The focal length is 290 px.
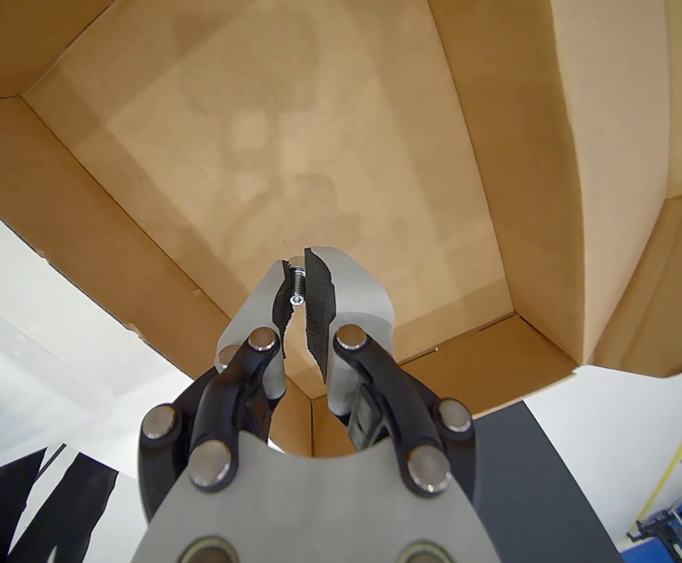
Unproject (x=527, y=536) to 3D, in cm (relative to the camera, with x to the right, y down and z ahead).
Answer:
(39.3, 54.0, 60.9)

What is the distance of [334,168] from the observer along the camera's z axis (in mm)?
170

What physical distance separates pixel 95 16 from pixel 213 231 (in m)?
0.119

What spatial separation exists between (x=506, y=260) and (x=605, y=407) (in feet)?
7.773

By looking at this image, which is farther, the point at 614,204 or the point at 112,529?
the point at 112,529

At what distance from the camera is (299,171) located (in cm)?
16.8

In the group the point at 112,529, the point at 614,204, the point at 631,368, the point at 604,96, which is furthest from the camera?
the point at 112,529

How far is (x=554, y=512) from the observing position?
2.038ft

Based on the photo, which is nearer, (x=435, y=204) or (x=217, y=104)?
(x=217, y=104)

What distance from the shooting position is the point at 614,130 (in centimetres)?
13.8

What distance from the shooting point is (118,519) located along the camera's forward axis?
5.458 feet

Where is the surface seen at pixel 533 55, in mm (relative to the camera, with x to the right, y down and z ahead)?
(74, -87, 105)

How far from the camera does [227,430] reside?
6.3cm

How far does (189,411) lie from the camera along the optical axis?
75 mm

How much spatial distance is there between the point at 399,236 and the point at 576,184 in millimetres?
99

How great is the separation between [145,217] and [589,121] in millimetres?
235

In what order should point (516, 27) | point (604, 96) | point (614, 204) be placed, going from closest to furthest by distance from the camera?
1. point (516, 27)
2. point (604, 96)
3. point (614, 204)

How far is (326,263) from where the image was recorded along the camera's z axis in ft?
0.368

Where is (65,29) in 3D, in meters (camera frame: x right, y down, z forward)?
(-0.125, -0.114, 0.108)

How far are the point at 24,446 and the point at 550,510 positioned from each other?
3.068 feet

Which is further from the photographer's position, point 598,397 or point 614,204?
point 598,397

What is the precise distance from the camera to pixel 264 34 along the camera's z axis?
0.130m

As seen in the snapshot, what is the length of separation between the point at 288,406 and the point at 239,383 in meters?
0.183
